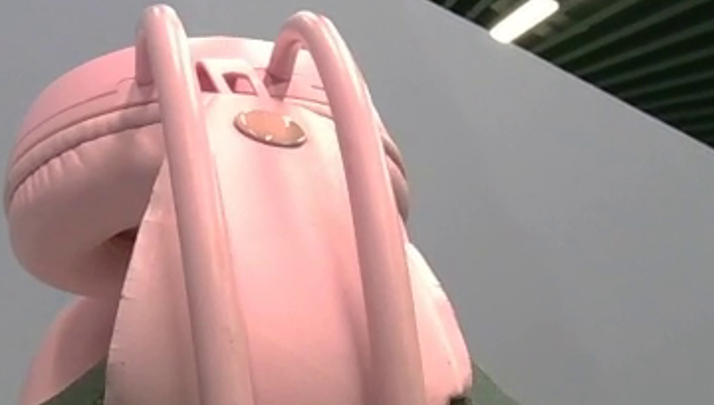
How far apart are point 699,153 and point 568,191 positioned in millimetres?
131

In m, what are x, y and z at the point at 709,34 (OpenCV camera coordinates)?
(1.311, -0.621, 3.250)

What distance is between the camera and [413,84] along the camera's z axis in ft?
2.704

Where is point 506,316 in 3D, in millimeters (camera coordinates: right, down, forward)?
(146, 112, 841)

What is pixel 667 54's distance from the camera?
3.517 metres

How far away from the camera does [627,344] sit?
2.775ft

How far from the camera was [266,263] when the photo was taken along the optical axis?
11.2 cm

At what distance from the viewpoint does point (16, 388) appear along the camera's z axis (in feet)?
2.765

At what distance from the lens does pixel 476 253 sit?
836 millimetres

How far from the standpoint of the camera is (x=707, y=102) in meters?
3.783

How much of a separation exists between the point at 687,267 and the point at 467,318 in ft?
0.723

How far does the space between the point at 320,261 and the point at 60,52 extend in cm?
77.7

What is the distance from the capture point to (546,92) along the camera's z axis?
2.713 ft

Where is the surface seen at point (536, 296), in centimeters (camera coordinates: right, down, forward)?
(17.5, 9.3, 84.0)

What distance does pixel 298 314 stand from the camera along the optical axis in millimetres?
109
